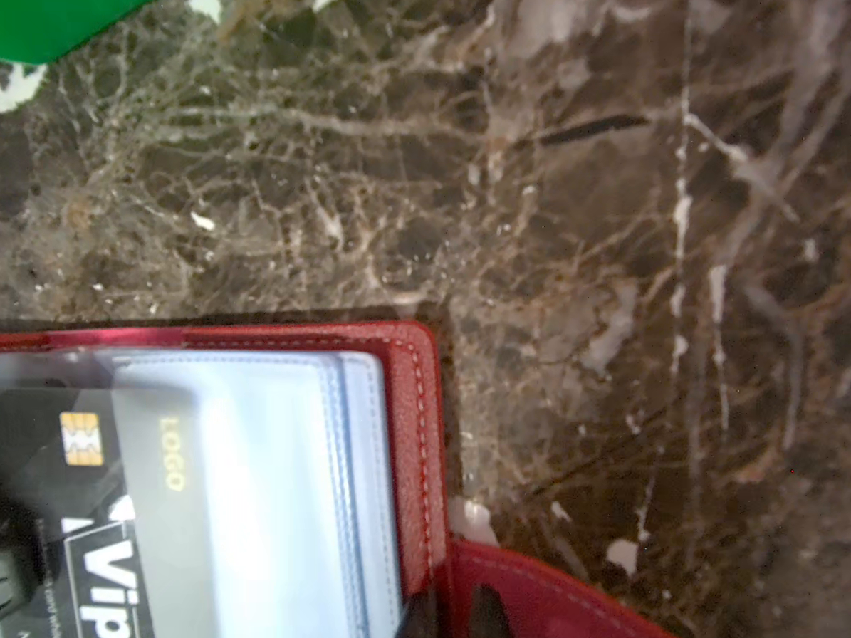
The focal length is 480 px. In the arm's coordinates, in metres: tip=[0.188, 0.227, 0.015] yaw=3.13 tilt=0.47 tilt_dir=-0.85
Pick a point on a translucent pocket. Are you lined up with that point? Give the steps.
Translucent pocket: pixel (169, 460)
Where the gripper would land: (452, 598)
Gap right in the image ~ -0.056 m
Gap up in the image ~ 0.026 m
Image right, in the arm's axes = (cos(yaw), sin(yaw)) = (cos(3.13), sin(3.13)) = (-1.000, 0.012)
Image up, in the arm's axes = (-sin(yaw), cos(yaw)) = (-0.012, -1.000)
Move = gap right * image right + gap up * image up = -0.056 * (-1.000, 0.012) + 0.026 * (-0.012, -1.000) = (0.056, -0.027) m
New position = tip + move = (0.188, 0.227) + (0.056, -0.027) = (0.244, 0.200) m
Length of the move = sqrt(0.056**2 + (-0.027)**2) = 0.062 m
Lined up (within 0.02 m)? 0.062 >= 0.02, so no
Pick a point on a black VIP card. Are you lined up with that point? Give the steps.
Black VIP card: pixel (102, 563)
Where the gripper would land: (452, 598)
Gap right in the image ~ -0.078 m
Gap up in the image ~ 0.002 m
Image right, in the arm's axes = (cos(yaw), sin(yaw)) = (cos(3.13), sin(3.13)) = (-1.000, 0.012)
Image up, in the arm's axes = (-sin(yaw), cos(yaw)) = (-0.012, -1.000)
Move = gap right * image right + gap up * image up = -0.078 * (-1.000, 0.012) + 0.002 * (-0.012, -1.000) = (0.078, -0.003) m
New position = tip + move = (0.188, 0.227) + (0.078, -0.003) = (0.266, 0.224) m
Length of the move = sqrt(0.078**2 + (-0.003)**2) = 0.078 m
Lined up (within 0.02 m)? 0.078 >= 0.02, so no
